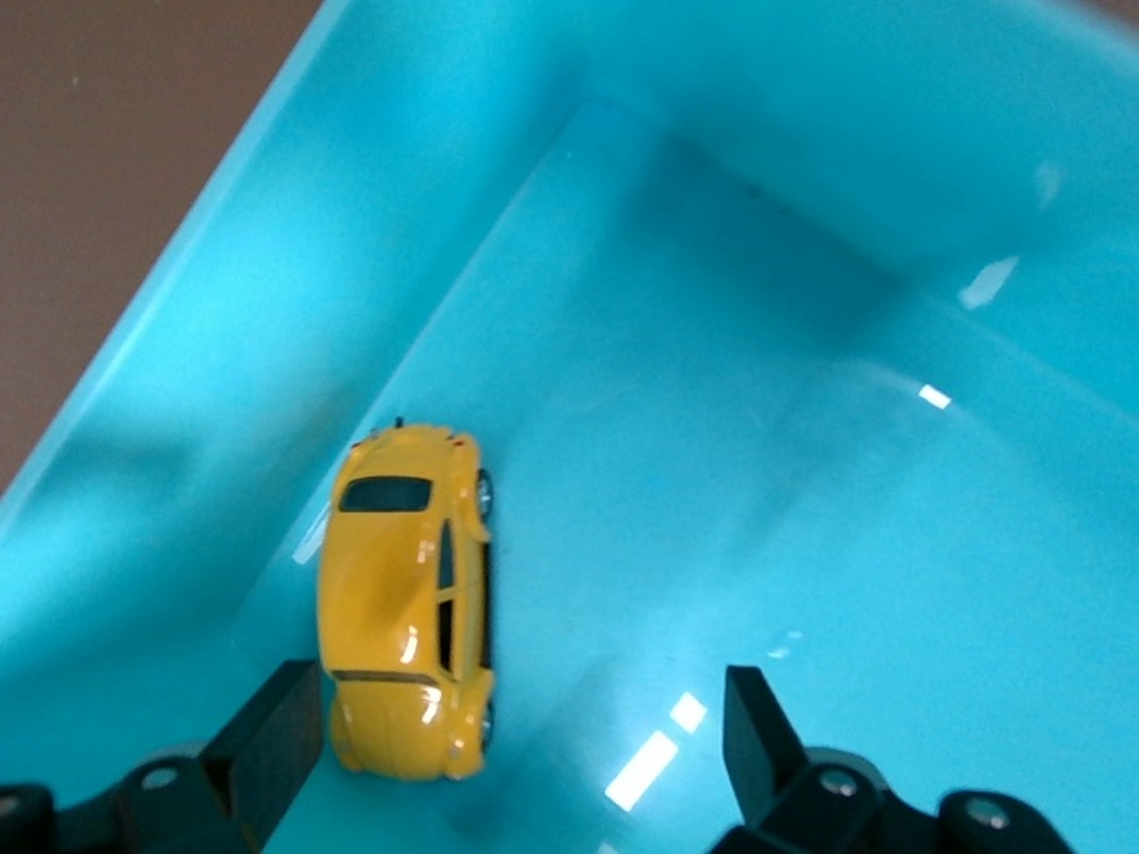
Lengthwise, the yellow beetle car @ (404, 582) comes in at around 103 mm.
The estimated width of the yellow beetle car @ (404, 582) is 50 mm.
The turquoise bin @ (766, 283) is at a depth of 206 mm.
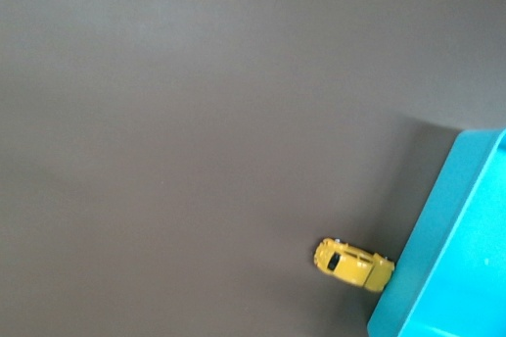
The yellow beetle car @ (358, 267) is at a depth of 494 mm.
